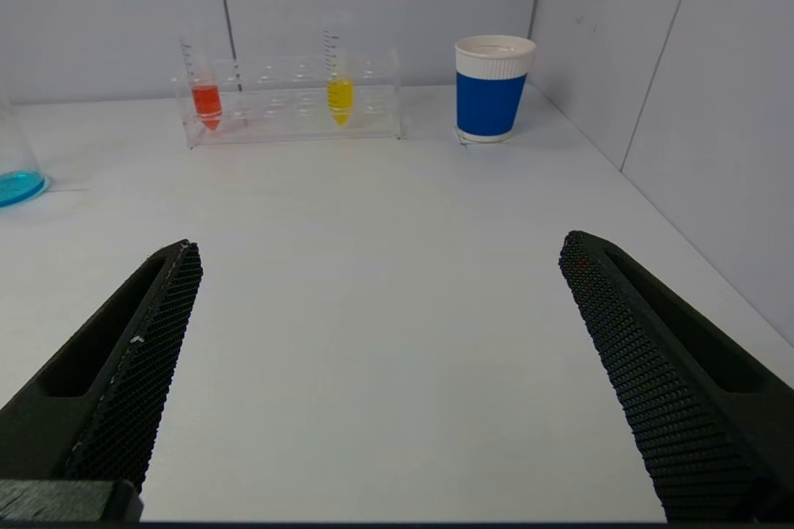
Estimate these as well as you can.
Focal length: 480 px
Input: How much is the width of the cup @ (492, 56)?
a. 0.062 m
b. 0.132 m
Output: a. 0.062 m
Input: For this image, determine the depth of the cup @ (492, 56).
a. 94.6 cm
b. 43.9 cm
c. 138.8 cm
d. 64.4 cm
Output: b. 43.9 cm
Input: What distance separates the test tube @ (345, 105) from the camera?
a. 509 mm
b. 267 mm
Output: a. 509 mm
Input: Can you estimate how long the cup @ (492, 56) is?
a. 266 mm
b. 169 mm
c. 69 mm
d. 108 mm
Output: d. 108 mm
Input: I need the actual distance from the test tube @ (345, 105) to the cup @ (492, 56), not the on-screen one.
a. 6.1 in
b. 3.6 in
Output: a. 6.1 in
